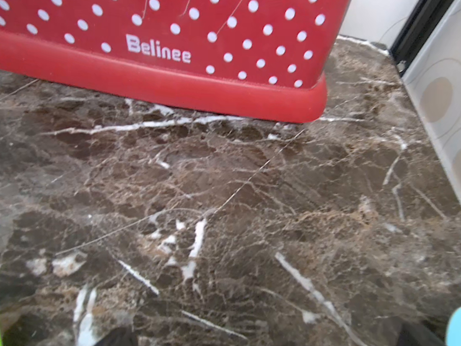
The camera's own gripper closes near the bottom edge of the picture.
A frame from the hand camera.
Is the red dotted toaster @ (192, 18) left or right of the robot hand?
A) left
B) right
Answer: A
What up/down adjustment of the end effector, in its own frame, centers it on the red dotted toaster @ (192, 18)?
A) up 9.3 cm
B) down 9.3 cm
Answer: A
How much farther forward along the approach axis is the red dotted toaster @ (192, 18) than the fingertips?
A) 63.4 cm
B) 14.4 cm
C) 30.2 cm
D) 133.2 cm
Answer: B
